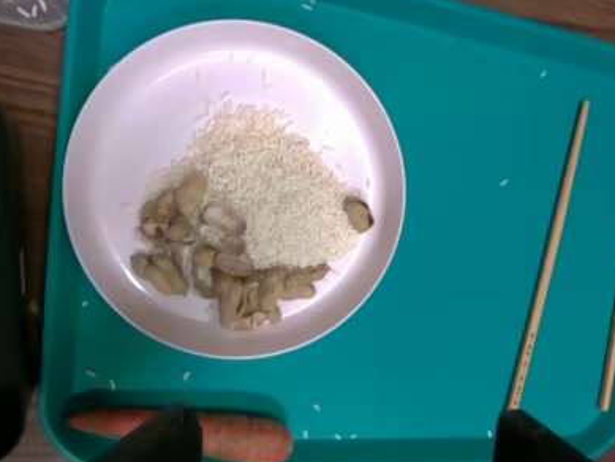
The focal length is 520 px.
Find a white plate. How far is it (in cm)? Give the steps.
Pixel: (244, 62)
Edges: (64, 189), (403, 189)
Apparent span = 403 − 64 = 339 px
Physical span ≈ 18.5 cm
Depth = focal length × physical span / apparent span = 520 × 18.5 / 339 = 28.4 cm
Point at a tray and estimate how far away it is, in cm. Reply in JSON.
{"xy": [388, 394], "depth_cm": 34.8}
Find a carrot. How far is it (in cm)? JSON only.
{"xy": [250, 442], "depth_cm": 30.3}
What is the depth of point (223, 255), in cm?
28.2
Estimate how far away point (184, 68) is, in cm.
27.5
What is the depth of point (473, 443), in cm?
37.1
